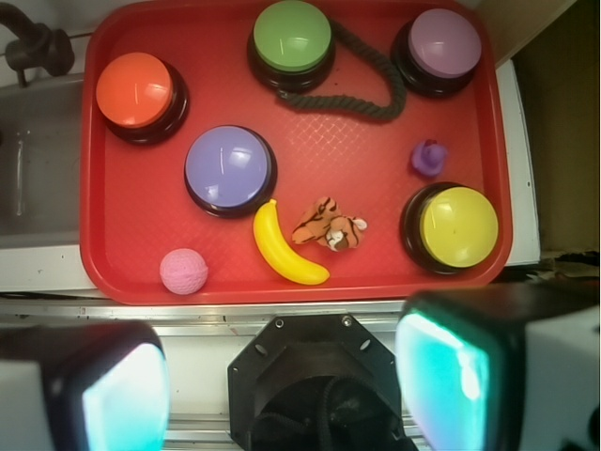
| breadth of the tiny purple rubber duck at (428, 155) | 0.032 m |
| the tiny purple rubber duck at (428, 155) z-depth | 0.281 m |
